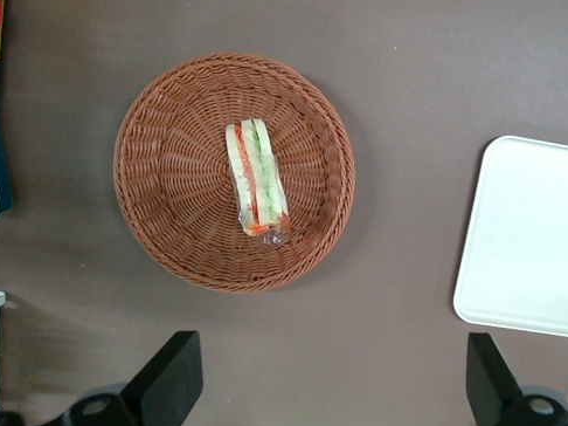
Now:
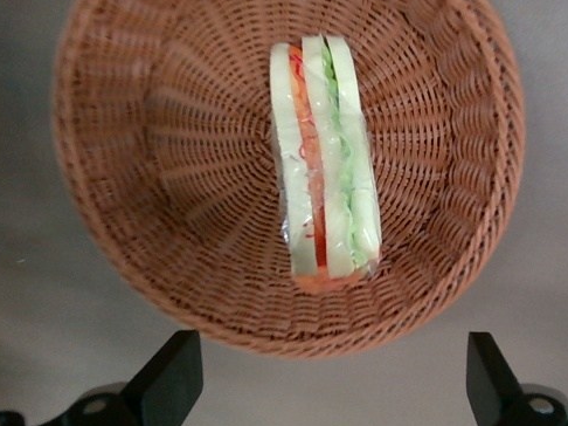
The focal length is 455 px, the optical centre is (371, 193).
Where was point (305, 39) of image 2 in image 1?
[242, 121]
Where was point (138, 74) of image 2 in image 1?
[155, 147]
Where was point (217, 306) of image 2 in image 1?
[207, 269]
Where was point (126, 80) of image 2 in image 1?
[149, 150]
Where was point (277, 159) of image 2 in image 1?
[233, 181]
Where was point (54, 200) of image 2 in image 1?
[104, 224]
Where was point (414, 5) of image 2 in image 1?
[295, 100]
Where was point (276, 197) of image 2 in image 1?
[235, 204]
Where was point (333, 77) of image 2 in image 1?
[257, 138]
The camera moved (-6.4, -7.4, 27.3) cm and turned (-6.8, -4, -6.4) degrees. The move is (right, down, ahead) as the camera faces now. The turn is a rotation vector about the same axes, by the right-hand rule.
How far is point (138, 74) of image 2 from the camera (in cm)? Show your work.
In image 1: (155, 147)
Lens distortion: small
With the camera's turn undone = (155, 147) rotated by (6.8, 4, 6.4) degrees = (198, 72)
Parallax in x = 198 - 138 = 60 px
Pixels from centre = 198 - 371 = -173 px
Depth = (focal length * move right - pixels from centre * move ahead) / parallax = (455 * (-6.4) - (-173) * 27.3) / 60 = (-2912 - (-4722.9)) / 60 = 1810.9 / 60 = 30.2 cm
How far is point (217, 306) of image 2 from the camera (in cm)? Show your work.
In image 1: (207, 269)
Lens distortion: small
With the camera's turn undone = (207, 269) rotated by (6.8, 4, 6.4) degrees = (239, 197)
Parallax in y = 197 - 306 = -109 px
Pixels from centre = 197 - 193 = 4 px
Depth = (focal length * move down - pixels from centre * move ahead) / parallax = (455 * (-7.4) - 4 * 27.3) / (-109) = (-3367 - 109.2) / (-109) = -3476.2 / (-109) = 31.9 cm
